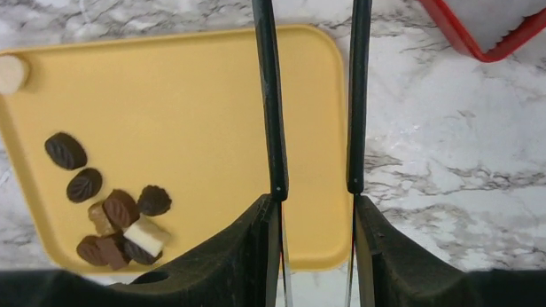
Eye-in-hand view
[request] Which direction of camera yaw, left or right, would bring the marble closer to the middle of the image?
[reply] Right
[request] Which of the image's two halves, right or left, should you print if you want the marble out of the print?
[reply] Left
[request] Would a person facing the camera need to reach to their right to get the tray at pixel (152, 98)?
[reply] Yes
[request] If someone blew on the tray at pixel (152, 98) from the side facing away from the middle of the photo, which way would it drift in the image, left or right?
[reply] Right
